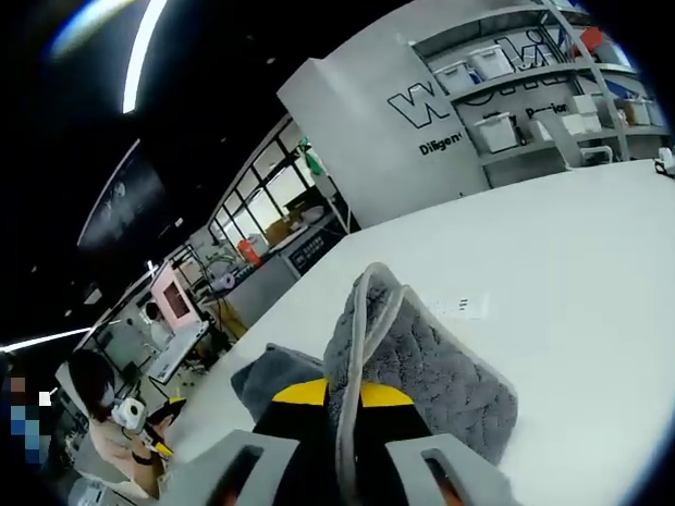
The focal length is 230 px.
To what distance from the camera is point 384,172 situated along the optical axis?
7.759ft

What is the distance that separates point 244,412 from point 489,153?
2.107 meters

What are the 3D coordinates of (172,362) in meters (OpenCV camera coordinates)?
(-0.509, 0.322, 0.507)

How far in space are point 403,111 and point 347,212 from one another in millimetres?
1365

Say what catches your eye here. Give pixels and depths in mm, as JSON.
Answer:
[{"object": "towel", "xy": [418, 361], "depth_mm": 119}]

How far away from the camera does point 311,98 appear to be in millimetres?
2290

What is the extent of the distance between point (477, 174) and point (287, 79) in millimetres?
2473

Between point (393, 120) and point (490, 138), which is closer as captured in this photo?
point (490, 138)

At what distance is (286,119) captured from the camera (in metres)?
3.237

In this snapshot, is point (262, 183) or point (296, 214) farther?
point (262, 183)

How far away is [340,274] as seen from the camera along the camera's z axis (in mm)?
762

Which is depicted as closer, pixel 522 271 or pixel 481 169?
pixel 522 271

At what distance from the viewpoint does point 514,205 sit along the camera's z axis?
1.595ft

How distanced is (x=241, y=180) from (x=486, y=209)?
4.996 metres

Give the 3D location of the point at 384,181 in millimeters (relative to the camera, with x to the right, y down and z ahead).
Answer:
(515, -798, 2413)

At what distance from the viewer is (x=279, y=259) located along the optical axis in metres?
2.239

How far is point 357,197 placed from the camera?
2.664 m

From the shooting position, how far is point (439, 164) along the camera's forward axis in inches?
79.12
